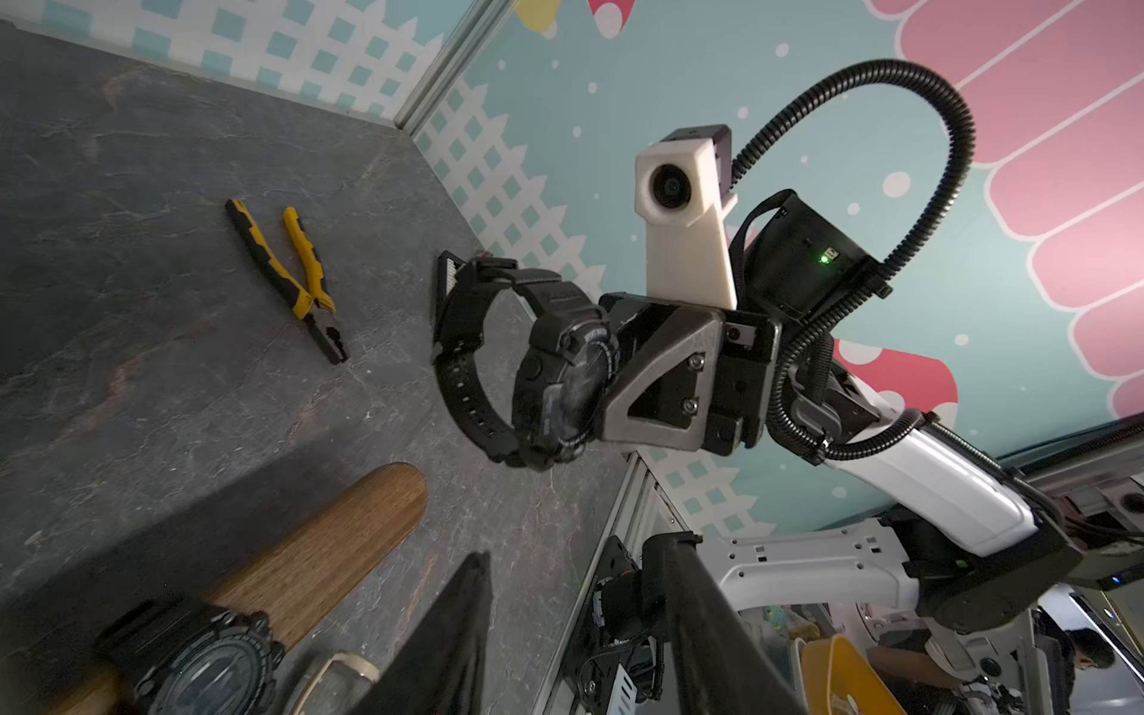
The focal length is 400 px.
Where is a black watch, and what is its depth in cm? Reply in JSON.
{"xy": [569, 366], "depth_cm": 13.8}
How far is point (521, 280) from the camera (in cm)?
15.0
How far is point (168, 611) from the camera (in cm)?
17.9
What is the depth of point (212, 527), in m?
0.27
